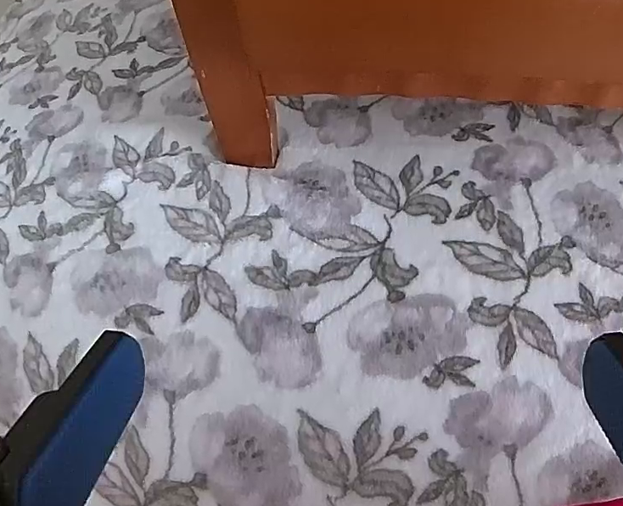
Need the farther of the spot at column 344, row 455 and the spot at column 263, row 216 from the camera.
A) the spot at column 344, row 455
B) the spot at column 263, row 216
=> B) the spot at column 263, row 216
What distance separates the spot at column 204, row 298 from the camera?
A) 149.3 cm
B) 36.6 cm
C) 73.9 cm
=> B) 36.6 cm
Measure the spot at column 263, row 216 to the spot at column 344, row 283, straight line.
A) 15.7 cm
B) 8.2 cm
=> B) 8.2 cm
